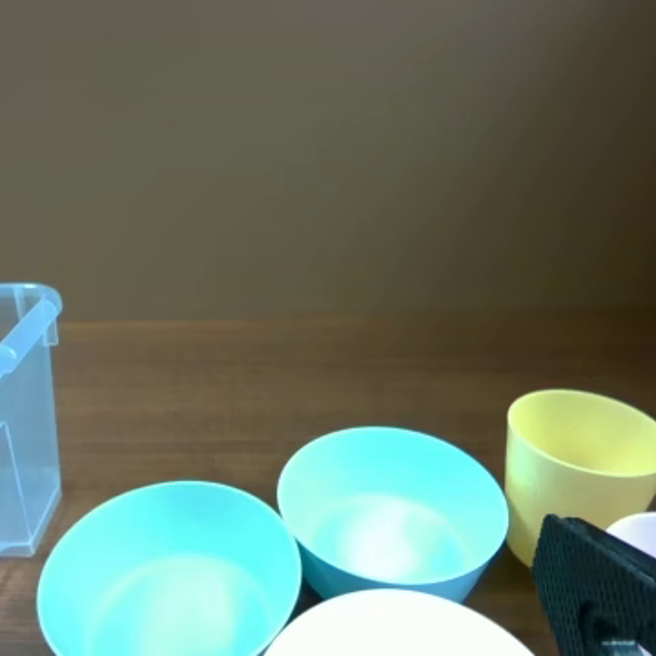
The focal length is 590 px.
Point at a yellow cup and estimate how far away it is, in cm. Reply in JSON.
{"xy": [591, 449], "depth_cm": 33.8}
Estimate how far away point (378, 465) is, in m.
0.369
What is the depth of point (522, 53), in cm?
54.4
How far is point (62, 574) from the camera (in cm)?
27.7
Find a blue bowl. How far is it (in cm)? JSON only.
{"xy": [170, 580], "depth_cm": 31.7}
